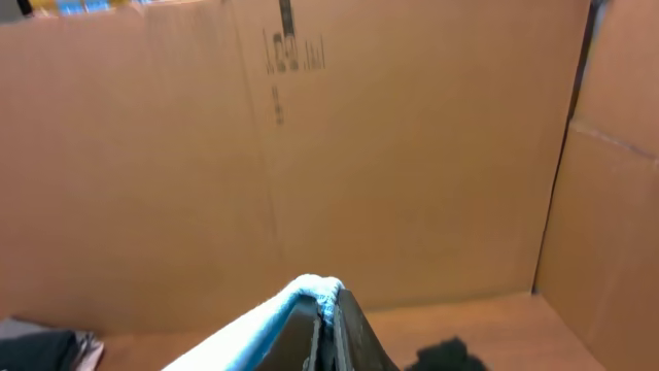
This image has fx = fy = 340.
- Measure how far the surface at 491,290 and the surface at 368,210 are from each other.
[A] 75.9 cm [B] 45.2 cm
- B
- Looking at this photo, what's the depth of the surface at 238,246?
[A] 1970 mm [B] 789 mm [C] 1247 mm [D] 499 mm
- B
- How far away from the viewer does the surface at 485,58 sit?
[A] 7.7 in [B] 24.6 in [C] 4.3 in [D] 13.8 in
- B
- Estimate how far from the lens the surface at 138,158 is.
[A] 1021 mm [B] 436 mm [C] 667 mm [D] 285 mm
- C
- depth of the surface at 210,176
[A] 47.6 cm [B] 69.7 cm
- B
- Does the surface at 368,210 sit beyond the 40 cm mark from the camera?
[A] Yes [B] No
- A
